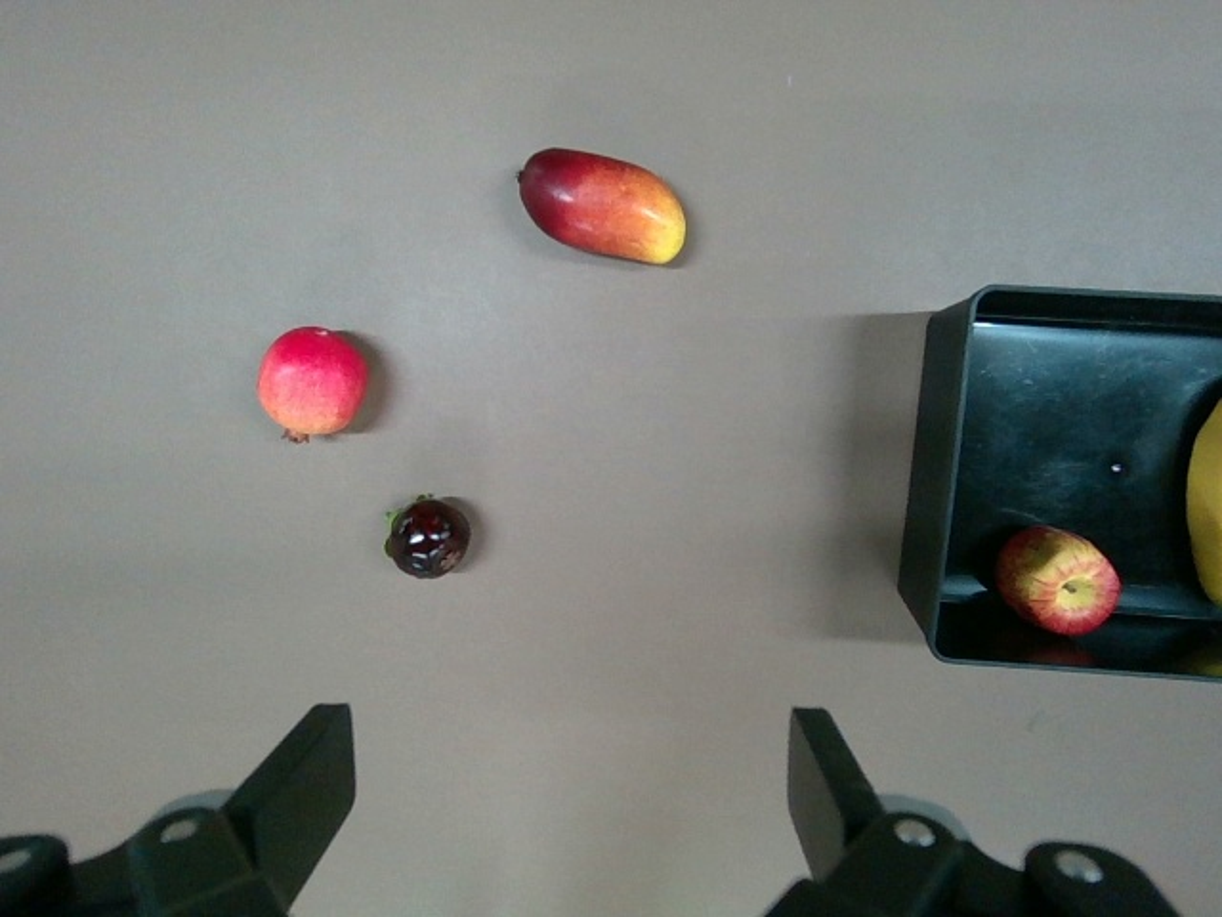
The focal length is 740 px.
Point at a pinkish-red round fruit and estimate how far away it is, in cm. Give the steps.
Position in the image: (312, 373)
Opposite edges: (272, 344), (349, 421)
Span in the image = sqrt((349 - 272)^2 + (421 - 344)^2) = 109 px
True span ≈ 7.4 cm
Depth = focal length * true span / span in the image = 740 * 7.4 / 109 = 50.2 cm
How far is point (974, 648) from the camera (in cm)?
49.3
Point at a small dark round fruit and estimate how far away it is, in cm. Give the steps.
Position in the image: (430, 533)
Opposite edges: (391, 519), (463, 555)
Span in the image = sqrt((463 - 391)^2 + (555 - 519)^2) = 80 px
True span ≈ 6.0 cm
Depth = focal length * true span / span in the image = 740 * 6.0 / 80 = 55.5 cm
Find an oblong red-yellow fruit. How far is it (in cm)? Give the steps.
Position in the image: (600, 205)
Opposite edges: (520, 185), (685, 226)
Span in the image = sqrt((685 - 520)^2 + (226 - 185)^2) = 170 px
True span ≈ 11.7 cm
Depth = focal length * true span / span in the image = 740 * 11.7 / 170 = 50.9 cm
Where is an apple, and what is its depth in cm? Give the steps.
Position in the image: (1058, 581)
Opposite edges: (1035, 624), (1079, 535)
Span in the image = sqrt((1079 - 1035)^2 + (624 - 535)^2) = 99 px
True span ≈ 6.9 cm
Depth = focal length * true span / span in the image = 740 * 6.9 / 99 = 51.6 cm
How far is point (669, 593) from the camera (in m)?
0.592
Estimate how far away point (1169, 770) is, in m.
0.584
